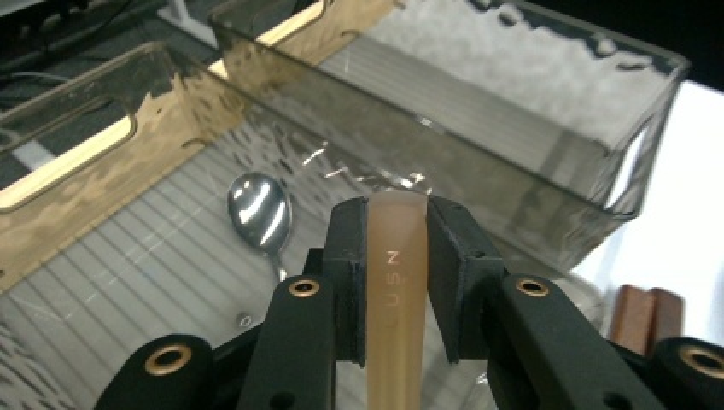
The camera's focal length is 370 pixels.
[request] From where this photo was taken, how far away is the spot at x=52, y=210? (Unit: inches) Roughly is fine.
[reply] Depth: 8 inches.
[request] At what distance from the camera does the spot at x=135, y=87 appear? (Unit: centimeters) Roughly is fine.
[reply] Somewhere near 22 centimeters.
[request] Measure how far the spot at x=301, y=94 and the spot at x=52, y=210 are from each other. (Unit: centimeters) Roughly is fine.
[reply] My estimate is 16 centimeters.
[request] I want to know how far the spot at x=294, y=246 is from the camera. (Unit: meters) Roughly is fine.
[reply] 0.22 meters, roughly.
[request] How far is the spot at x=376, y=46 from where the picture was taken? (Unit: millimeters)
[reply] Estimated at 345 millimeters.
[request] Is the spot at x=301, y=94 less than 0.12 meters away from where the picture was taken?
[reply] no
